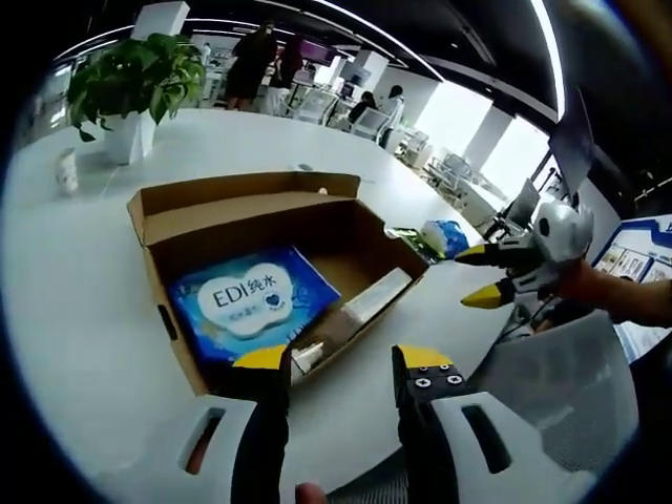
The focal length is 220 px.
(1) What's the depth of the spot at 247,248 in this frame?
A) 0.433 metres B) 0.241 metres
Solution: B) 0.241 metres
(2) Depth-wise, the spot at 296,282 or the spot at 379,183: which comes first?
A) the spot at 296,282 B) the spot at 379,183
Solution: A) the spot at 296,282
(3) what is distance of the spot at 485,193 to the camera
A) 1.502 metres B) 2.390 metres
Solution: B) 2.390 metres
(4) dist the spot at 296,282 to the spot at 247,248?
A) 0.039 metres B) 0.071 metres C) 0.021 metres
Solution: B) 0.071 metres
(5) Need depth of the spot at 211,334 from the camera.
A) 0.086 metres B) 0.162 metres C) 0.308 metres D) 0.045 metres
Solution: B) 0.162 metres
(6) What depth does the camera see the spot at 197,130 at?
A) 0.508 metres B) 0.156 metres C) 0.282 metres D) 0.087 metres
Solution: A) 0.508 metres
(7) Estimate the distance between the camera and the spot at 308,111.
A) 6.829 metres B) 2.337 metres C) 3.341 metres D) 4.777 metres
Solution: B) 2.337 metres
